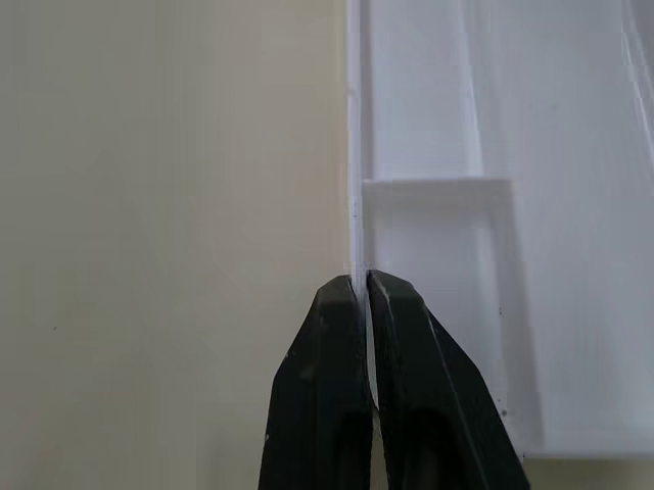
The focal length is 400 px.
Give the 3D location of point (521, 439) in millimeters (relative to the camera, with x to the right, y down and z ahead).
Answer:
(49, 48, 98)

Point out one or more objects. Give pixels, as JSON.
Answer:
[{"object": "case", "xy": [572, 204]}]

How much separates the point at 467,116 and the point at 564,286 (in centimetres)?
5.7

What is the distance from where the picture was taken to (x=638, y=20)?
5.14 inches

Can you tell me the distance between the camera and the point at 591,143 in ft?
0.391

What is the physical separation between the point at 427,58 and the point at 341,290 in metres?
0.089

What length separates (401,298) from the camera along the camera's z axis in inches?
3.08

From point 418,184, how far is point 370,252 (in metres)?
0.025

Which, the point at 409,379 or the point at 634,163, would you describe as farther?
the point at 634,163

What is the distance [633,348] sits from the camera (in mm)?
104

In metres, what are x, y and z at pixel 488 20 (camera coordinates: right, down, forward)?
(0.055, -0.074, 0.132)

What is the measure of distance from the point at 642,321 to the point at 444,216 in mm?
59

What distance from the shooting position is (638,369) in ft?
0.337

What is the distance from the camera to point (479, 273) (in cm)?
11.0

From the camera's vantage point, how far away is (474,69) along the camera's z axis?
12.7 centimetres

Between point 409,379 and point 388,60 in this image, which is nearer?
point 409,379

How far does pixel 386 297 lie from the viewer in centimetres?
7.9
